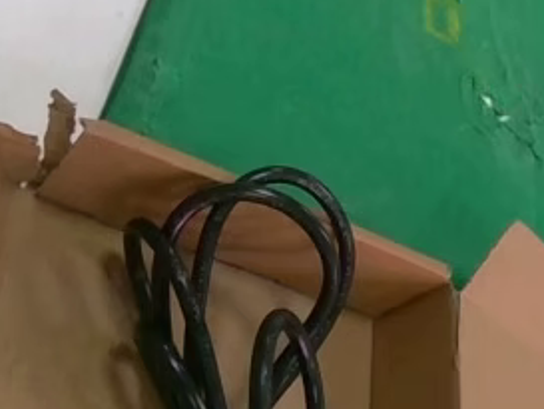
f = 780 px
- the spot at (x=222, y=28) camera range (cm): 39
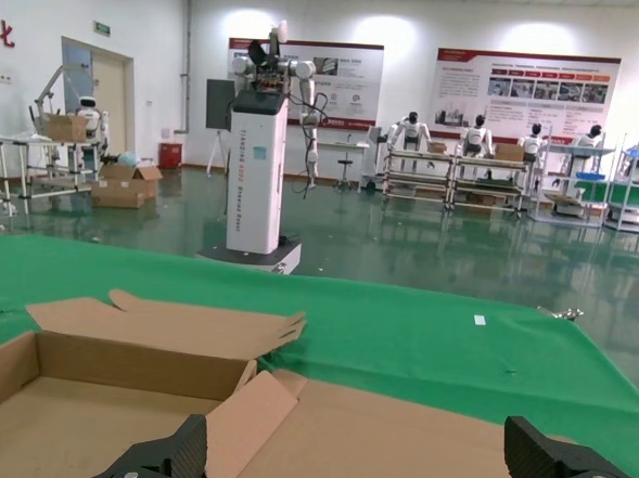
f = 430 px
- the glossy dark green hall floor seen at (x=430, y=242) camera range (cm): 432
